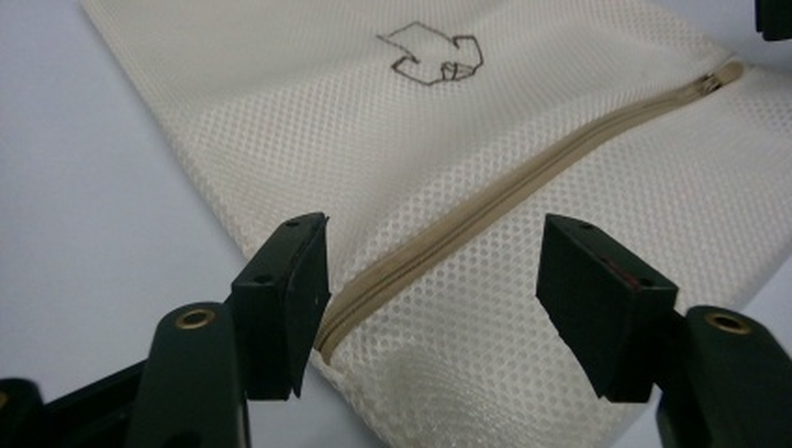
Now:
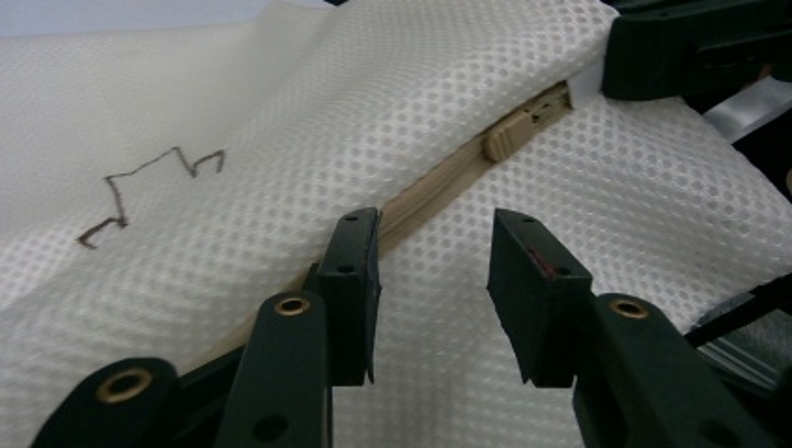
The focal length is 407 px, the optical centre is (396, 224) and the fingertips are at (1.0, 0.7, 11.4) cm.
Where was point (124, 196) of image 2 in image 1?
[403, 47]
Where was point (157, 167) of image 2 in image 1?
[414, 32]
